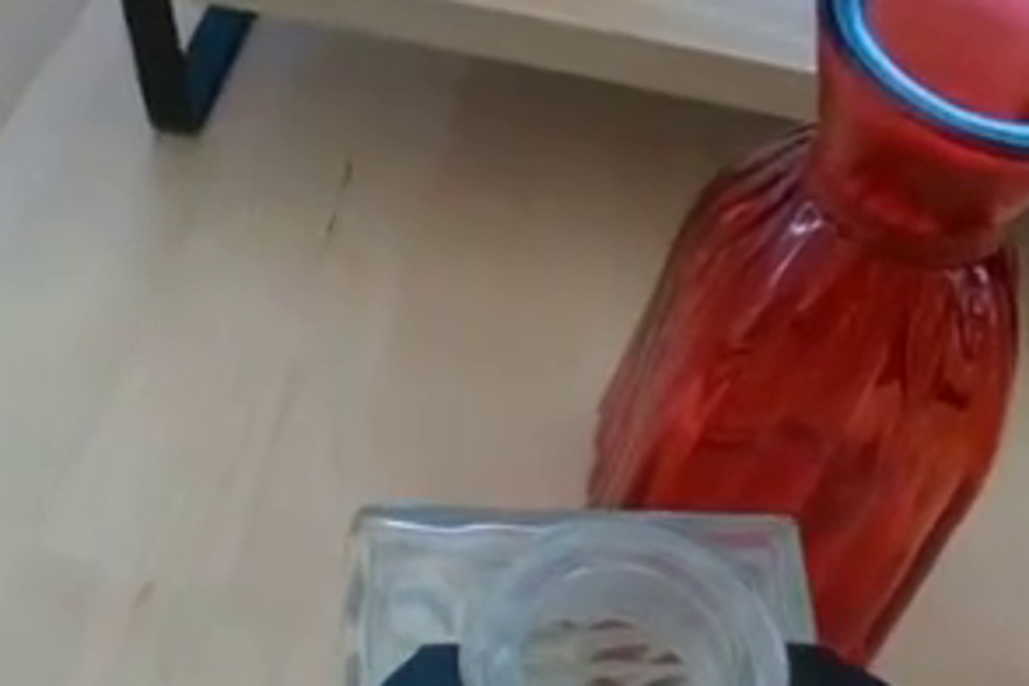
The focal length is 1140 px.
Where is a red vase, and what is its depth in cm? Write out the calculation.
Position in the image: (817, 372)
Endpoints: (707, 186), (1017, 341)
Apparent size = sqrt((1017 - 707)^2 + (341 - 186)^2) = 347 px
Actual size: about 4.7 cm
Distance from the camera = focal length * actual size / apparent size = 1140 * 4.7 / 347 = 15.4 cm
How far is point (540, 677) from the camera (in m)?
0.108
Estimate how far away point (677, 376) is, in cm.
16.3
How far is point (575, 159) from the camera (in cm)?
25.4
